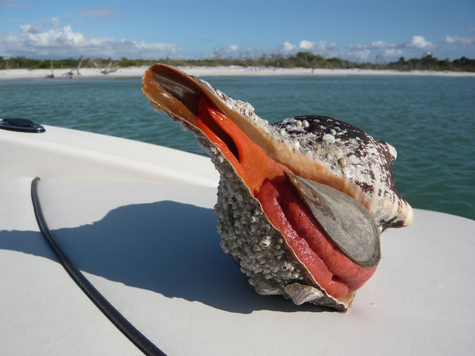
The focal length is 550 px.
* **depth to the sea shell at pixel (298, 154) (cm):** 53.3
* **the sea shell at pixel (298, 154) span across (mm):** 160
